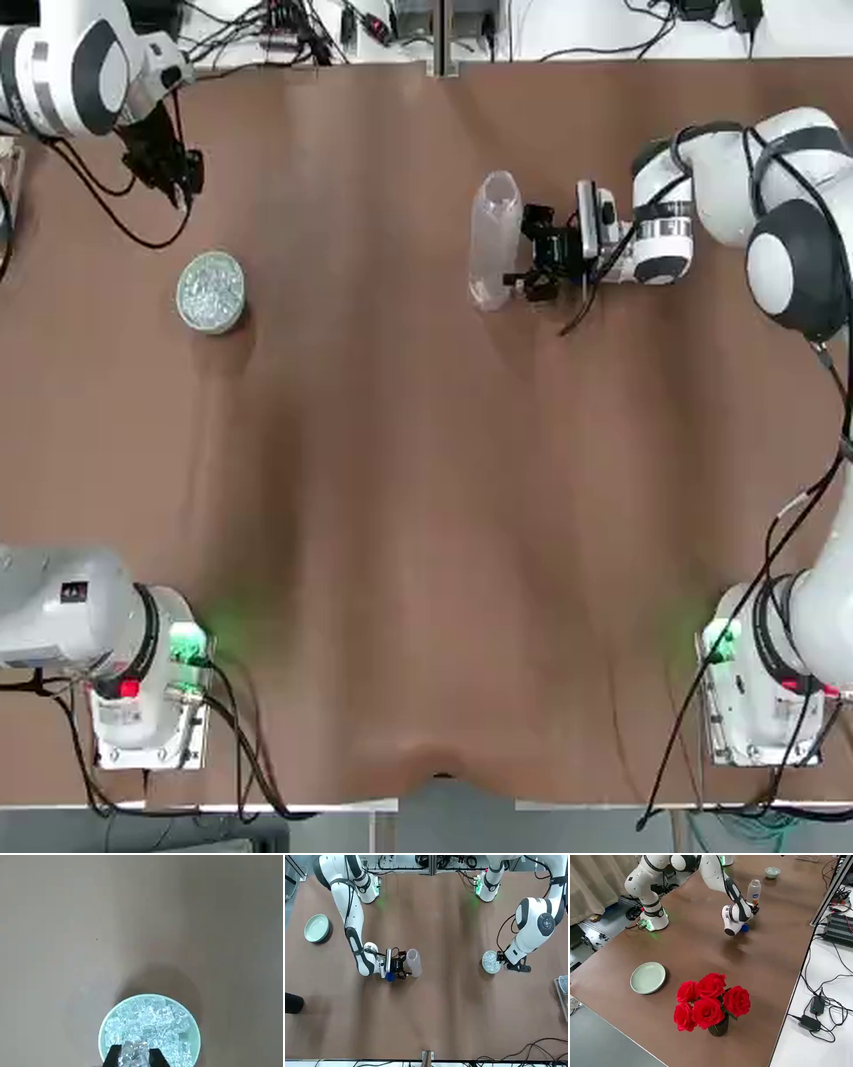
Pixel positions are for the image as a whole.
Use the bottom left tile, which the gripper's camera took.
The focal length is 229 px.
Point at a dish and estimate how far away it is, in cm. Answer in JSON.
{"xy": [150, 1030], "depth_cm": 31.3}
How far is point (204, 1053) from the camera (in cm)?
36.1
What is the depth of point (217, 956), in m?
0.335
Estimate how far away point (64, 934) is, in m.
0.328
